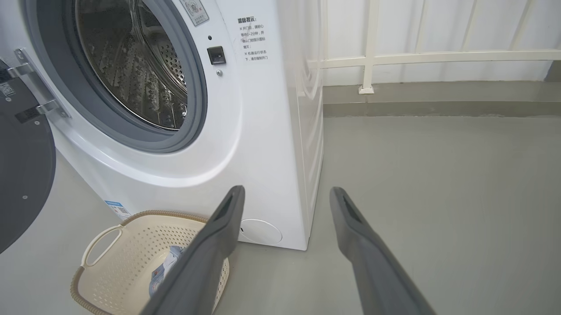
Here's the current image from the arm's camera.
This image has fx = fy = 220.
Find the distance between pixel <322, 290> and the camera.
45.0cm
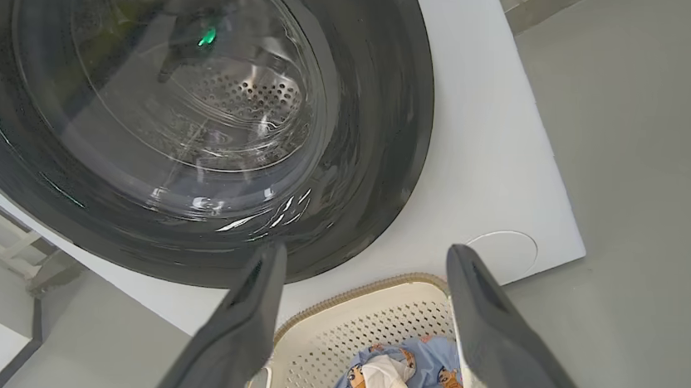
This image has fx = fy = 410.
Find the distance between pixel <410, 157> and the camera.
37.2cm
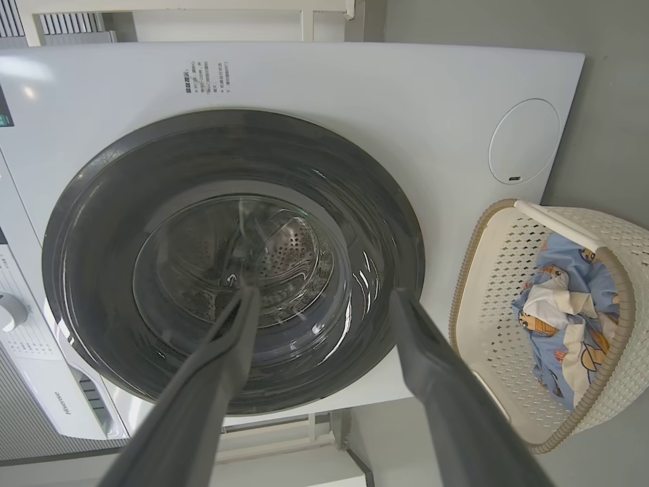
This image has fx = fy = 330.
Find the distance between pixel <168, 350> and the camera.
47.8cm
